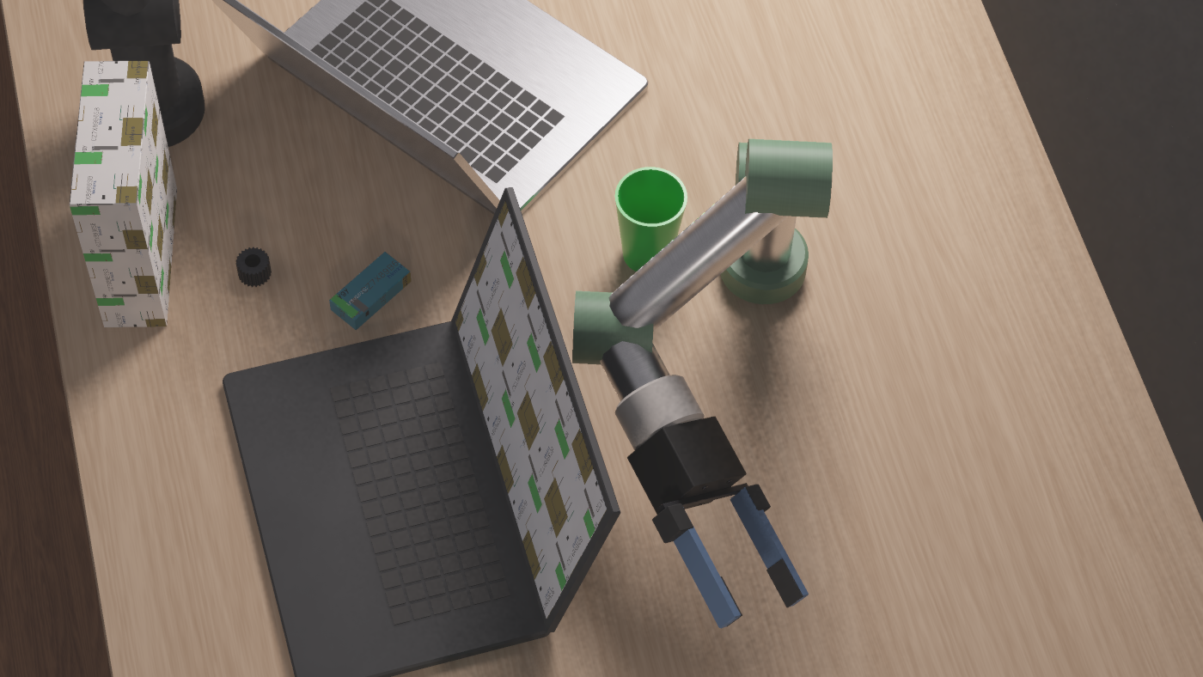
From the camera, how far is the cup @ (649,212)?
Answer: 2.52 m
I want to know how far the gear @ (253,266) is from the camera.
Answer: 2.52 m
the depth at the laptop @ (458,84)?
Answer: 2.63 m
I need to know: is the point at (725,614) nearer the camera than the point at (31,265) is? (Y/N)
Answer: Y
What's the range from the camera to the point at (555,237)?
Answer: 2.54 m
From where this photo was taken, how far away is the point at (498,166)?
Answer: 2.57 m
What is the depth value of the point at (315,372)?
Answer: 2.44 m
